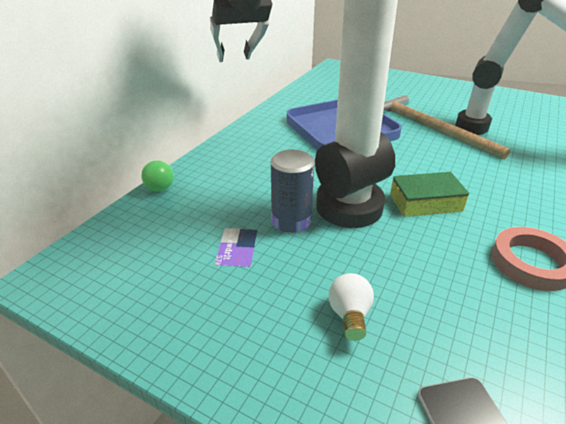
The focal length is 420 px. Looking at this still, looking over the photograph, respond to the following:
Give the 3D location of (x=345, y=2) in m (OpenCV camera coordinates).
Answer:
(0.079, -0.266, 0.535)

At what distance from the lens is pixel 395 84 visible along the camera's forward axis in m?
1.216

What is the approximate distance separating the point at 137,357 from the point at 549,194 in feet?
2.428

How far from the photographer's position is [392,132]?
92.1cm

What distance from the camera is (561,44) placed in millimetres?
3243

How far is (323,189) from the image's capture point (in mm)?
719

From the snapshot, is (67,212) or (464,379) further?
(67,212)

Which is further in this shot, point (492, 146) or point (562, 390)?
point (492, 146)

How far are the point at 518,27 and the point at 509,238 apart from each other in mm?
457

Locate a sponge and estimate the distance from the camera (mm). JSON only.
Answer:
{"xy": [429, 193], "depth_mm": 700}

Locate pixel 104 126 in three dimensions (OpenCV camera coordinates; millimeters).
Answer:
(-321, -154, 757)

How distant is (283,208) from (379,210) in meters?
0.162

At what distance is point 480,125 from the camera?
37.05 inches

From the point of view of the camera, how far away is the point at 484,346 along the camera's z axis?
511 mm

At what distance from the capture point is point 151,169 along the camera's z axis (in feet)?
2.419

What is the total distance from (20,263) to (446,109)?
99.2cm

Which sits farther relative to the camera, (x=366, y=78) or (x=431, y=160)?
(x=431, y=160)

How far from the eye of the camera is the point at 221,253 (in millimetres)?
641

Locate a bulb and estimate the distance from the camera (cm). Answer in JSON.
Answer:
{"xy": [351, 303], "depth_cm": 50.6}
